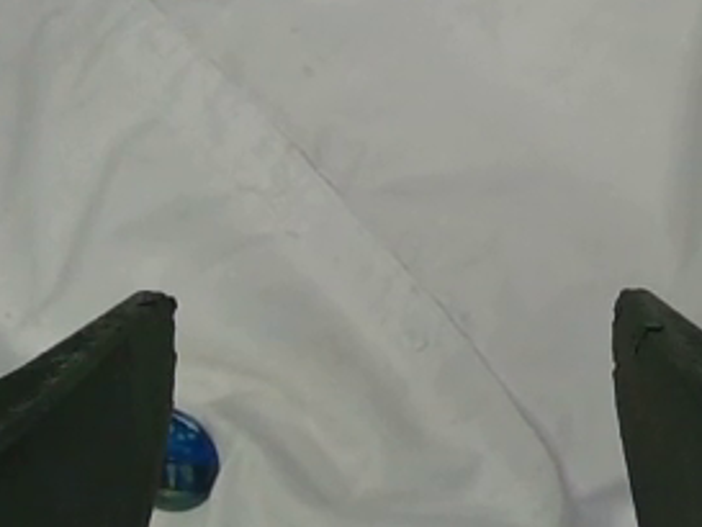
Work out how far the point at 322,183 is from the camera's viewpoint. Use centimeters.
Looks like 38.5 cm.
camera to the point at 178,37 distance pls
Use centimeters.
Roughly 42.4 cm from the viewpoint.
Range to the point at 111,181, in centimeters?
Somewhere near 42.3 cm.
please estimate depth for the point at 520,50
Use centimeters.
About 36.6 cm.
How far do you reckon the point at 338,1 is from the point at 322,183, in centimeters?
I get 7.5 cm.
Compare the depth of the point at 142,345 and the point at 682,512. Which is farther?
The point at 142,345 is the more distant one.
